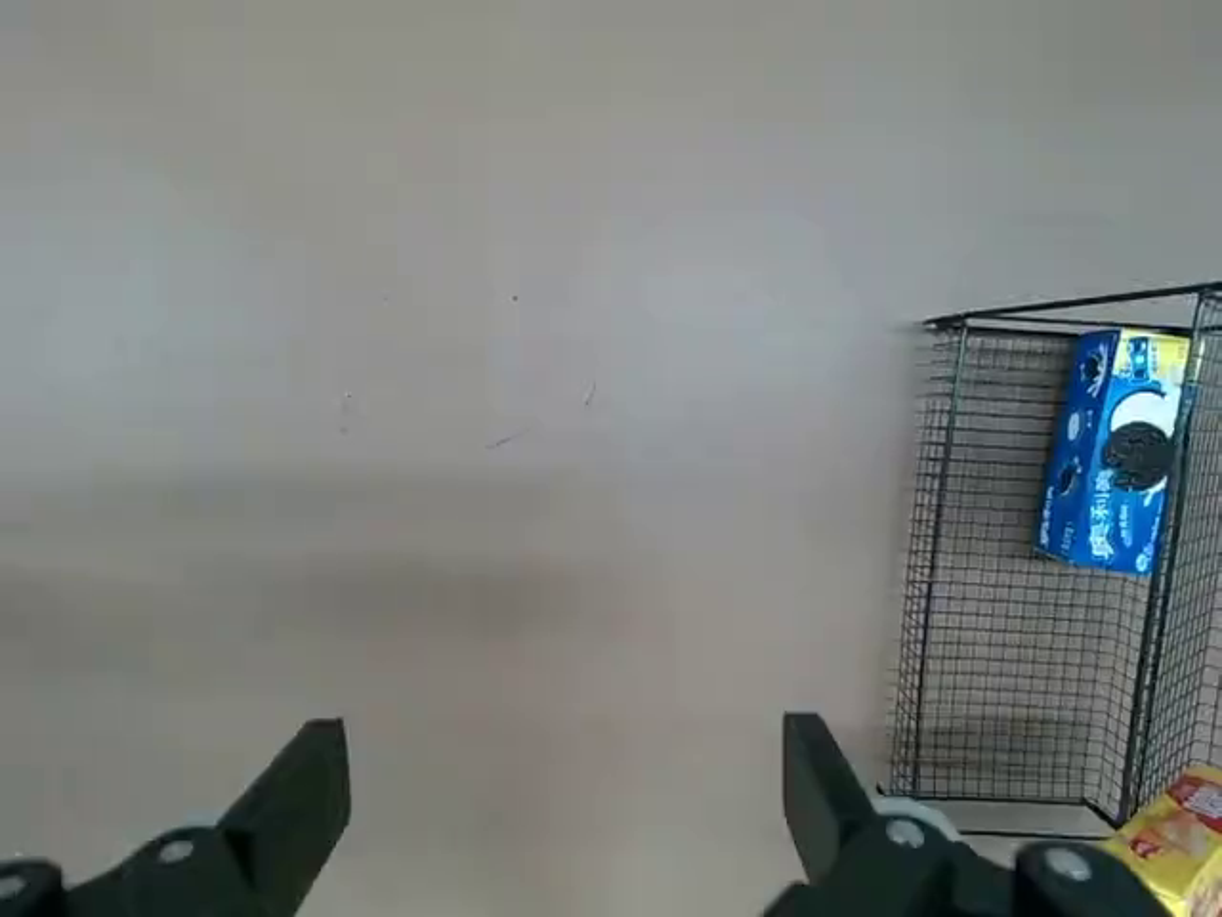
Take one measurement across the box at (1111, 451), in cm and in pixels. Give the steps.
Actual size ≈ 17.2 cm
Edges: (1091, 566), (1134, 331)
Apparent size = sqrt((1134 - 1091)^2 + (566 - 331)^2) = 239 px
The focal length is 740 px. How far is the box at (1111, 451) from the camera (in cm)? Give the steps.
Distance = focal length * actual size / apparent size = 740 * 17.2 / 239 = 53.3 cm
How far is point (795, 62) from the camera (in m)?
0.562
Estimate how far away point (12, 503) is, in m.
0.598
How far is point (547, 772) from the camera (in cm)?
62.4
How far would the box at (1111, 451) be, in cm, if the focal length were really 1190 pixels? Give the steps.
Distance = focal length * actual size / apparent size = 1190 * 17.2 / 239 = 85.6 cm
